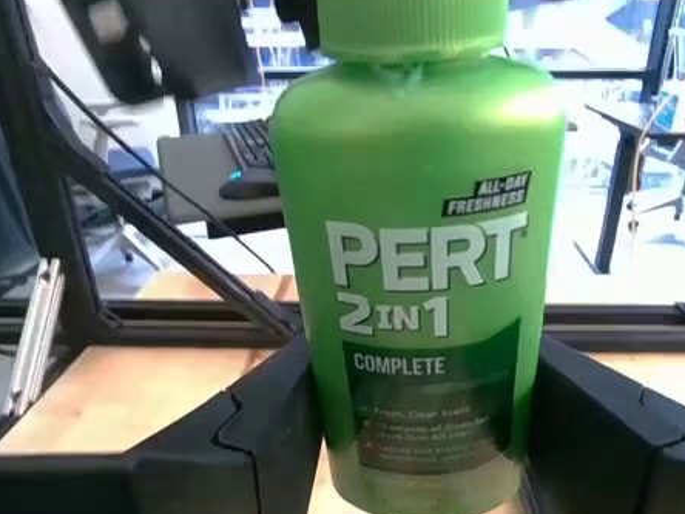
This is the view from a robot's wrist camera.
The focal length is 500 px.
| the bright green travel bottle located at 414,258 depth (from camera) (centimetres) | 6.6 |
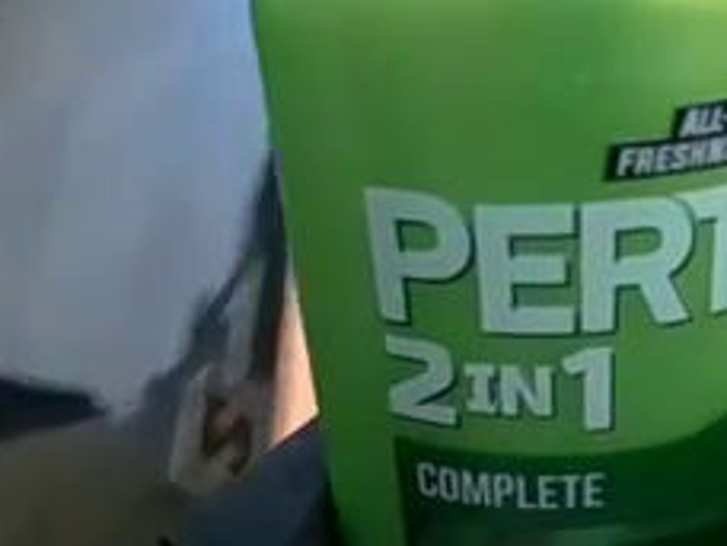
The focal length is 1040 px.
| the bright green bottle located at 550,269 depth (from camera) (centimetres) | 6.4 |
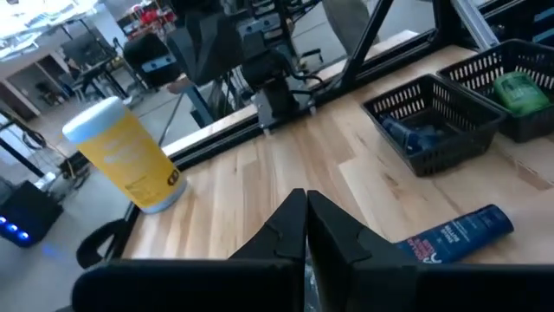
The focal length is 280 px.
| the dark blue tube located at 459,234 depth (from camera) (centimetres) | 25.6 |
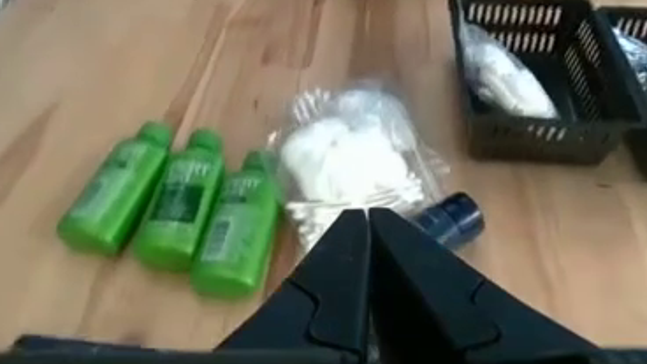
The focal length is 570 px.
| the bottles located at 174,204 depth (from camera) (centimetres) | 34.0 |
